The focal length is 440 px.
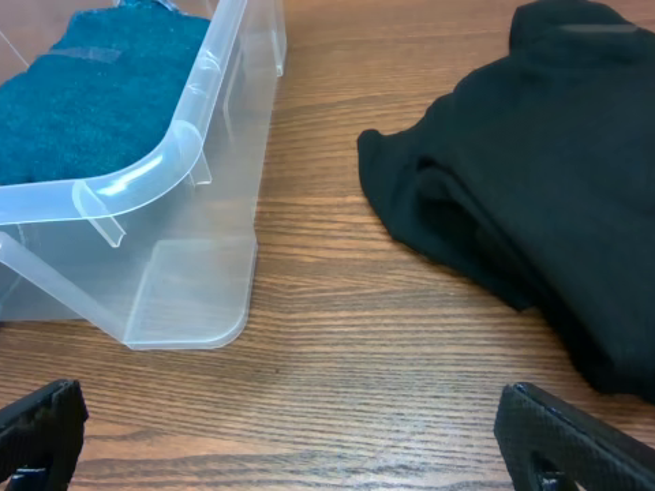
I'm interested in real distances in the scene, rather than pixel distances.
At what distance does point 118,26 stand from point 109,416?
11.83 inches

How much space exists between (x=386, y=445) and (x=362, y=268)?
9.9 cm

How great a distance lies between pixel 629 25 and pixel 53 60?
0.442 meters

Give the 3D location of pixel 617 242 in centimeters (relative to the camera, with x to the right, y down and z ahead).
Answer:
(11.8, -0.1, 19.0)

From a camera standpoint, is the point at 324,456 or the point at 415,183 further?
the point at 415,183

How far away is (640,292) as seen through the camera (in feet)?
0.579

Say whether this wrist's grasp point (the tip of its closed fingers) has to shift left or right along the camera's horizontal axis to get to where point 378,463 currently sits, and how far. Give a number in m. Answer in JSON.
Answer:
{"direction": "right", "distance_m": 0.031}

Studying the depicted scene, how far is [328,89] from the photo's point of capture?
39.0 centimetres

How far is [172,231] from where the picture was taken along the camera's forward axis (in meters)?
0.176

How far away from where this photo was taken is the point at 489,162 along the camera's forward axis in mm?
222

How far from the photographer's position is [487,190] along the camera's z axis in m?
0.211

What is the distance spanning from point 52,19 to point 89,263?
1.274 feet

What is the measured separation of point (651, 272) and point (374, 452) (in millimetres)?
134

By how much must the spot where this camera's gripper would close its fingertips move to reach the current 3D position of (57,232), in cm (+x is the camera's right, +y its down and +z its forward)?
(-8.7, -3.9, 5.5)

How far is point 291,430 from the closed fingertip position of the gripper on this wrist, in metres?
0.127

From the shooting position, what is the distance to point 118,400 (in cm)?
22.7

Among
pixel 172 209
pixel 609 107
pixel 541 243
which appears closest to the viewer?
pixel 172 209

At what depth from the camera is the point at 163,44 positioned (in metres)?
0.328

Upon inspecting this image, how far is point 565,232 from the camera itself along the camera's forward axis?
195 mm

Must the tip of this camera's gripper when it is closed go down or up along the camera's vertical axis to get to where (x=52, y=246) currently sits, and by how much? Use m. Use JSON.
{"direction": "up", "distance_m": 0.034}

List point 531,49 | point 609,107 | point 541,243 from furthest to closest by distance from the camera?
point 531,49 > point 609,107 > point 541,243

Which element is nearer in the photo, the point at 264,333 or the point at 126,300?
the point at 126,300

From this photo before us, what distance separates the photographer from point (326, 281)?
26.2 cm

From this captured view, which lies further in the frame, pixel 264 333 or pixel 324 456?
pixel 264 333

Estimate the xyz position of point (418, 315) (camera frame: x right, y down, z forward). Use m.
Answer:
(0.048, 0.037, 0.241)

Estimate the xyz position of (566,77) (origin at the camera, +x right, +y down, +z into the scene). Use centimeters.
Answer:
(15.3, -10.8, 29.6)

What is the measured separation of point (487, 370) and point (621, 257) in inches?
2.98
